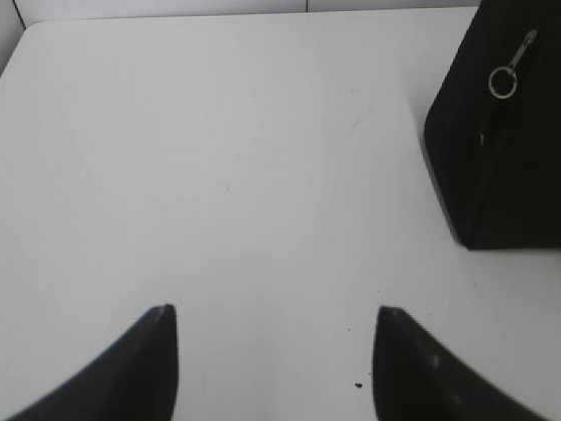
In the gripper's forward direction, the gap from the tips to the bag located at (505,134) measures 22.0 centimetres.
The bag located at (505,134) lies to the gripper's right.
